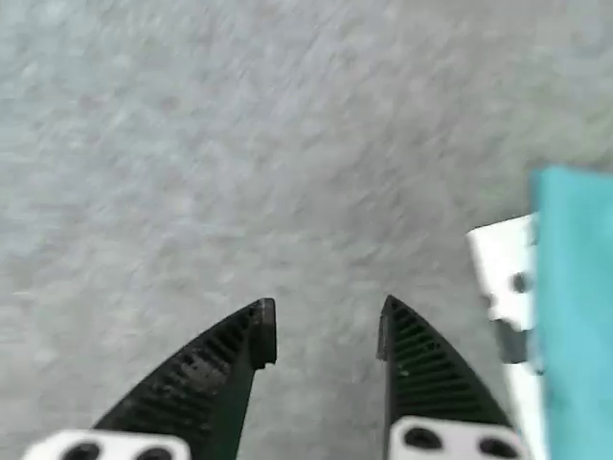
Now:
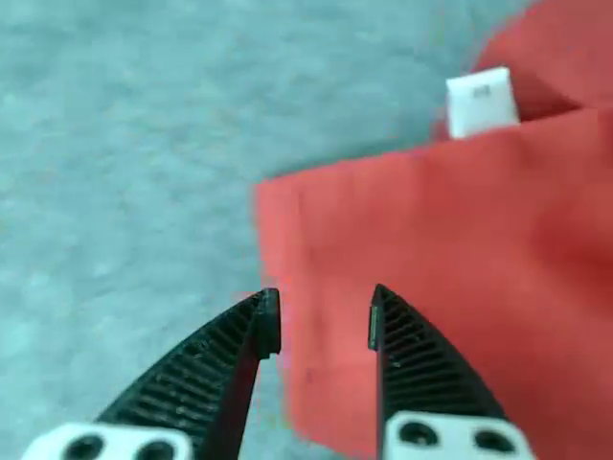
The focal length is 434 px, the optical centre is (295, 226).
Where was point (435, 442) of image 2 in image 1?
on the gripper
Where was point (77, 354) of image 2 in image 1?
out of view
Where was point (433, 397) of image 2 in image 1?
on the gripper
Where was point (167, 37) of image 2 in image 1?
out of view
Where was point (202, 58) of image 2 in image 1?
out of view
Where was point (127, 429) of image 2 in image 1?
on the gripper
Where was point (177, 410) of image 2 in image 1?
on the gripper
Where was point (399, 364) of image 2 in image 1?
on the gripper
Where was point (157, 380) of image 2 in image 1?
on the gripper
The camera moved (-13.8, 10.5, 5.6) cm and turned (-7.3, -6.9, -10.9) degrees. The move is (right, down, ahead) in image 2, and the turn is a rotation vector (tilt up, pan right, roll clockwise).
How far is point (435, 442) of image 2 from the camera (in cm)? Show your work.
In image 1: it moves with the camera, so can't triangulate
Estimated depth ≈ 7.1 cm
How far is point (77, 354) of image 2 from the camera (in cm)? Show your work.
In image 1: out of view, so can't triangulate
Estimated depth ≈ 16.5 cm
